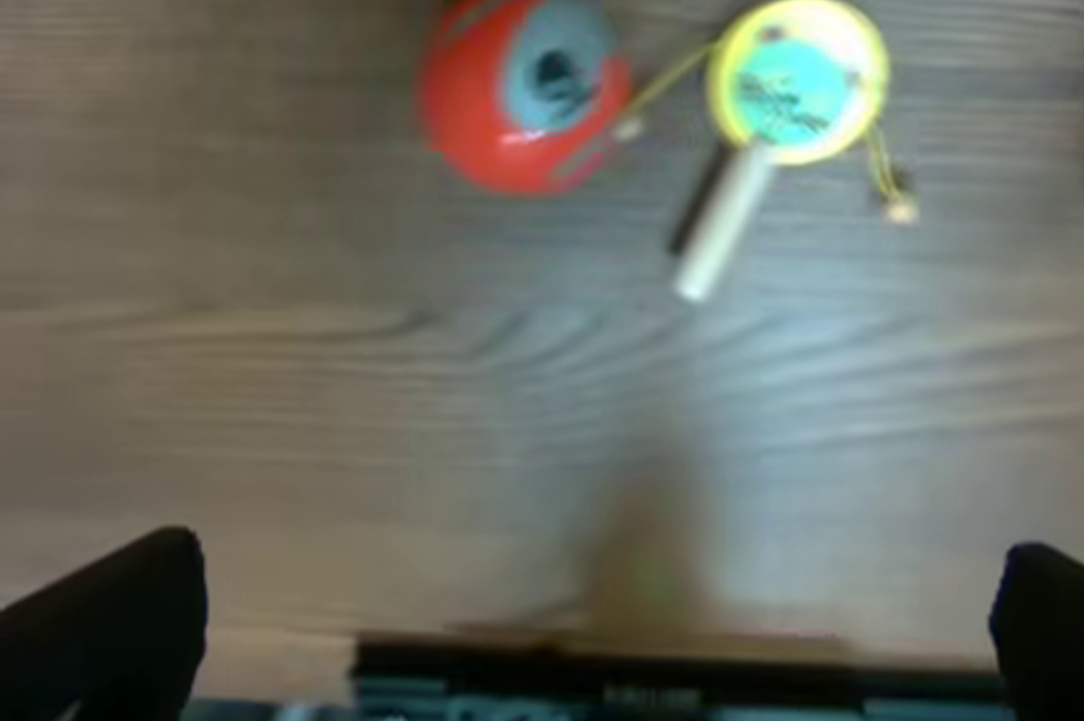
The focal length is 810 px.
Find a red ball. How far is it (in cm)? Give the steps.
Pixel: (528, 73)
Edges: (421, 88), (627, 88)
Size in pixels = 627 - 421 = 206 px
True size ≈ 5.4 cm
Distance = focal length * true size / size in pixels = 810 * 5.4 / 206 = 21.2 cm
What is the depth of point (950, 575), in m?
0.36
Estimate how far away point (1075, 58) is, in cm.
24.3
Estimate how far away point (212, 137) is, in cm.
27.3
